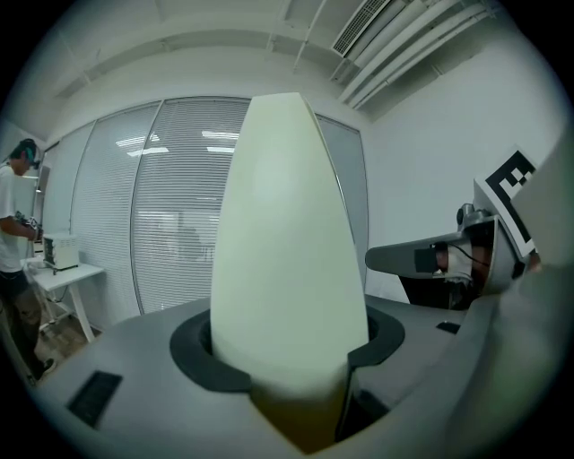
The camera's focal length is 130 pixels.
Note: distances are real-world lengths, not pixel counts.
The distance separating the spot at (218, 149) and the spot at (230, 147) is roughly 103 millimetres.
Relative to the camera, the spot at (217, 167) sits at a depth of 928 millimetres.
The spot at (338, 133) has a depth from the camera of 1290 millimetres.
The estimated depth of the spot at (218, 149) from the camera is 930 millimetres.
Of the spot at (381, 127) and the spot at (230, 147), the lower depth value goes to the spot at (230, 147).
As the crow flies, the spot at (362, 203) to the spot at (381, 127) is 1029 millimetres.
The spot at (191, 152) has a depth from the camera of 863 millimetres.
